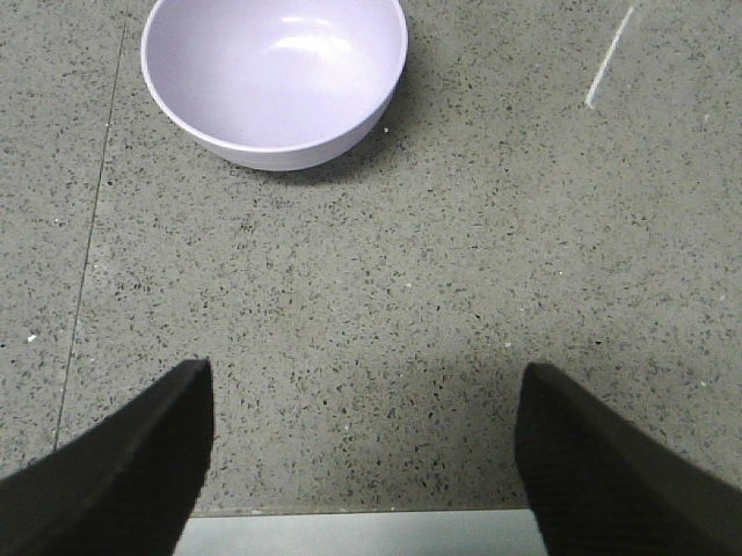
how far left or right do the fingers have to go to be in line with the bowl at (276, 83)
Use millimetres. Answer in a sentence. The left/right gap between the gripper fingers and the bowl at (276, 83) measures 52 millimetres left.
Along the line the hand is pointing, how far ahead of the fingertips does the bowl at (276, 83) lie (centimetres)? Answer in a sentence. The remaining forward travel before the fingers are even with the bowl at (276, 83) is 25.4 centimetres.
